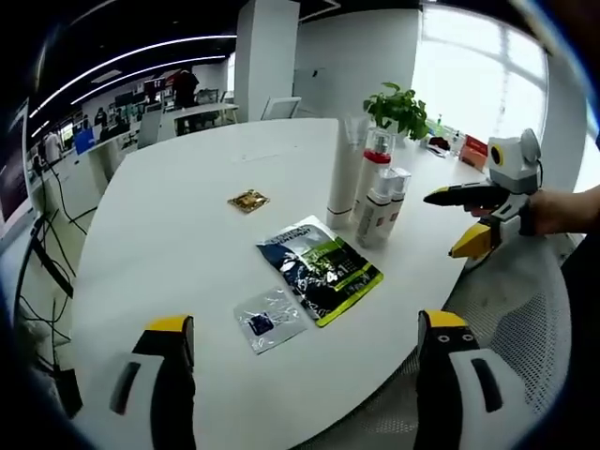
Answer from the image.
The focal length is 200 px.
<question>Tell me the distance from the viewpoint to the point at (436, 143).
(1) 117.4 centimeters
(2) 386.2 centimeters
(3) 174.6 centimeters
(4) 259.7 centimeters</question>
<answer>1</answer>
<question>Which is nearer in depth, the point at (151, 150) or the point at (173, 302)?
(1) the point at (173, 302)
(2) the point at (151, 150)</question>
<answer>1</answer>
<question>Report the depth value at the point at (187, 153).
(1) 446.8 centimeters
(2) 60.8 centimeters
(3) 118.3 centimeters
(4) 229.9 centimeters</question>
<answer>2</answer>
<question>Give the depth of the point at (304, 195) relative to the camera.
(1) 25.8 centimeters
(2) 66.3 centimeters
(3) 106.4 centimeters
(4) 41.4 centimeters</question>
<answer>4</answer>
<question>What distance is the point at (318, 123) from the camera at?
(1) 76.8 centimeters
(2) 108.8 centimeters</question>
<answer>2</answer>
